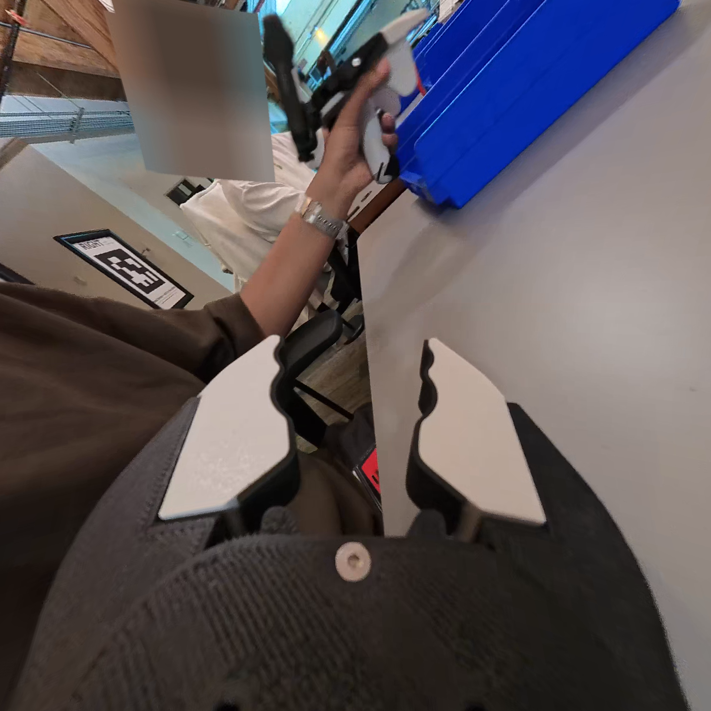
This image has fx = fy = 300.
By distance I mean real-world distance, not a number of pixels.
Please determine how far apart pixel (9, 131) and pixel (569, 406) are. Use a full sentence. The direct distance between pixel (9, 131) and pixel (569, 406) works out to 466.2 centimetres.
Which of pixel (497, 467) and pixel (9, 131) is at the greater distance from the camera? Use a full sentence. In this photo, of pixel (497, 467) and pixel (9, 131), the more distant one is pixel (9, 131).
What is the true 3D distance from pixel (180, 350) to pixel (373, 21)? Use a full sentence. The actual distance between pixel (180, 350) and pixel (373, 21) is close to 652.7 centimetres.
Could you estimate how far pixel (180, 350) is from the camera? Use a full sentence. The camera's distance to pixel (180, 350) comes out to 37.5 centimetres.
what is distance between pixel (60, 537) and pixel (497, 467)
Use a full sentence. A string stretched from pixel (60, 537) to pixel (497, 467) would measure 25.4 centimetres.
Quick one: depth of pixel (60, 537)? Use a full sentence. Looking through the camera, pixel (60, 537) is about 18.2 centimetres away.
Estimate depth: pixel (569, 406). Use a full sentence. In camera coordinates, pixel (569, 406) has a depth of 16.4 centimetres.
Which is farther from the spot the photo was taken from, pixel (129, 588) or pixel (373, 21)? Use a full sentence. Between pixel (129, 588) and pixel (373, 21), the object deeper in the scene is pixel (373, 21).
